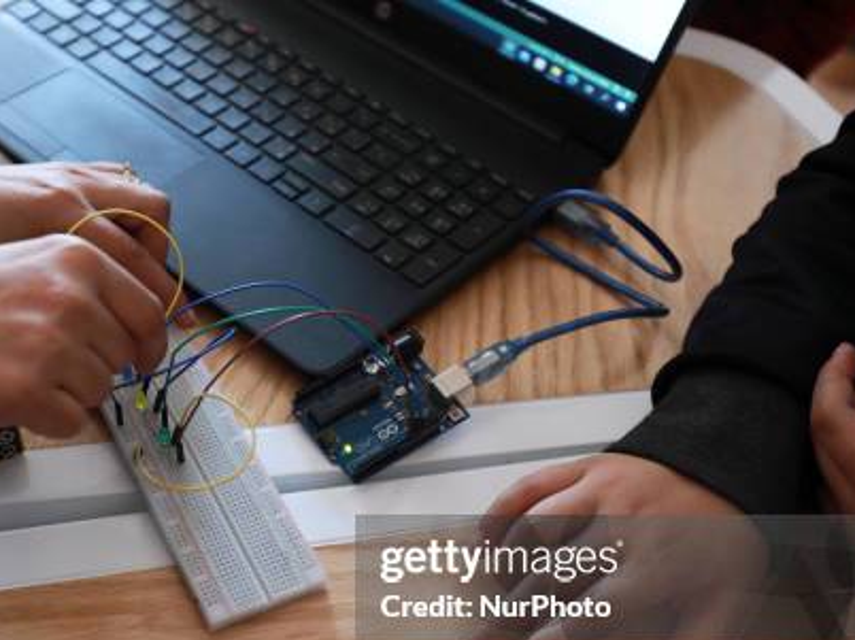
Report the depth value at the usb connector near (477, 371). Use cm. 63 cm
